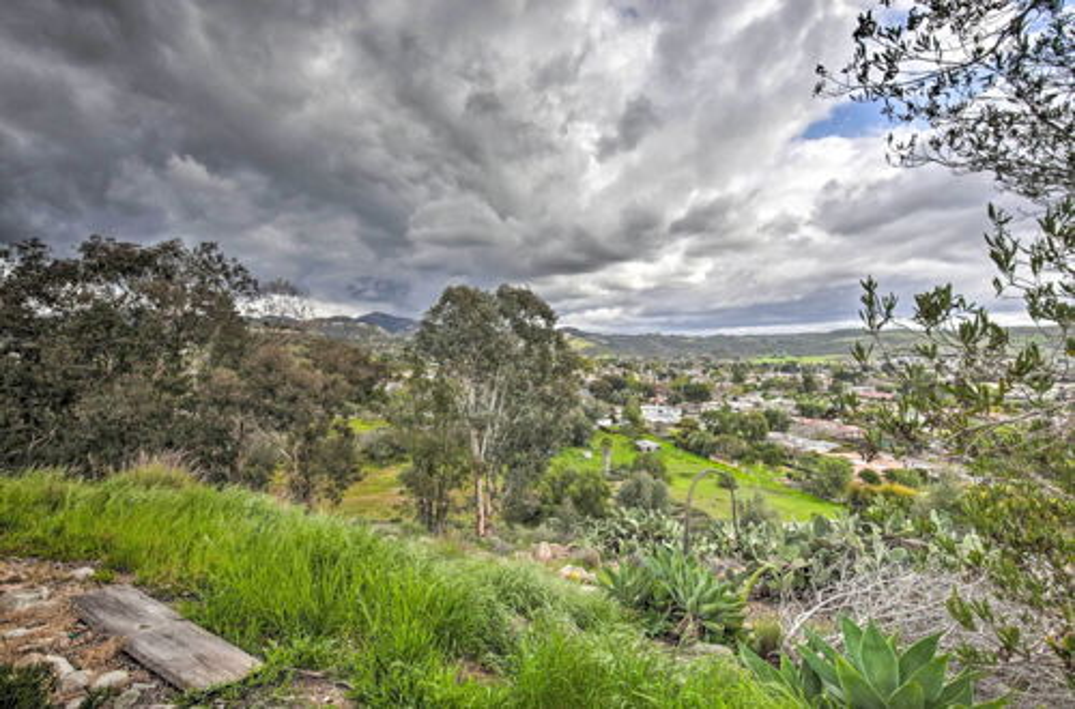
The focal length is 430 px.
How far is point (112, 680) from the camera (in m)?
1.89
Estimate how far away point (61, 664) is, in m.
1.94
